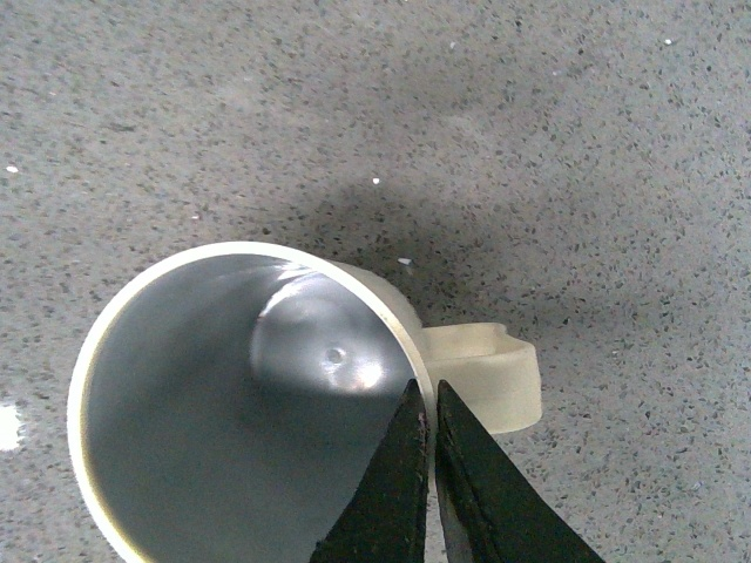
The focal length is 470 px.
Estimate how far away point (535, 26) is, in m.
0.195
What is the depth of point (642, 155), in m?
0.194
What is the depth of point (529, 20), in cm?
19.5
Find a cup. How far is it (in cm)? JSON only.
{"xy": [241, 375], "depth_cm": 16.7}
